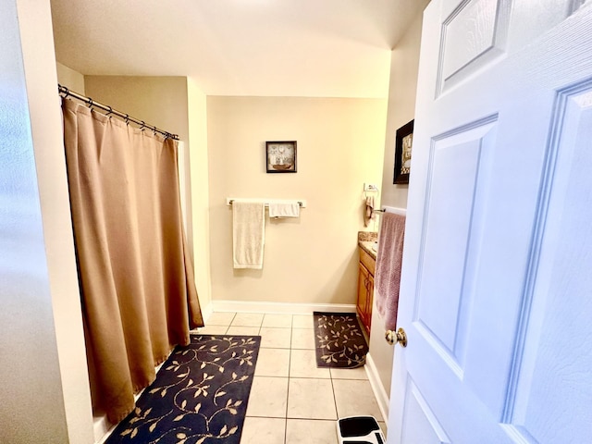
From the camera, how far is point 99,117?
1.26 metres

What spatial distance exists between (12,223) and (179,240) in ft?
3.56

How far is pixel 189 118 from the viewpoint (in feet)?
7.00

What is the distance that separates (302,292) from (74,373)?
2023 mm

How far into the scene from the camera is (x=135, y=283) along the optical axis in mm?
1496

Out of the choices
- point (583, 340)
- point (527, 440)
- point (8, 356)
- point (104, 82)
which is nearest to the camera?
point (583, 340)

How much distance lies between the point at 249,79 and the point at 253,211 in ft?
4.16

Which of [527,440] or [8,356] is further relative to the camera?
[8,356]

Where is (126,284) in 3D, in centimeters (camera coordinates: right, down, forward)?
(-108, 40, 148)

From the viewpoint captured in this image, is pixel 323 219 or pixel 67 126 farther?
pixel 323 219

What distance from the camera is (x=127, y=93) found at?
2098 mm

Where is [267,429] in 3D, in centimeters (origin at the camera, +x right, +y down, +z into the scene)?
(-17, 127, 142)

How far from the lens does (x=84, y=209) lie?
1181 mm

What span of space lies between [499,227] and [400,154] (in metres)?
1.10

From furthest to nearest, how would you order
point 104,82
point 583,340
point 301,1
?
point 104,82 > point 301,1 > point 583,340

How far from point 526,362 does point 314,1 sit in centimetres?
169

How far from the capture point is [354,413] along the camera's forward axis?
1538 mm

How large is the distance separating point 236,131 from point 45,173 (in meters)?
1.81

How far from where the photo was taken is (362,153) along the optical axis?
2.52m

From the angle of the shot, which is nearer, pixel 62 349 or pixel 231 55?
pixel 62 349

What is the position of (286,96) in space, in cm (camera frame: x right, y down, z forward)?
(-10, -133, 246)

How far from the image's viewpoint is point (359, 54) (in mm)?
1706

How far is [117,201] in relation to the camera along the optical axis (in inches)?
54.9
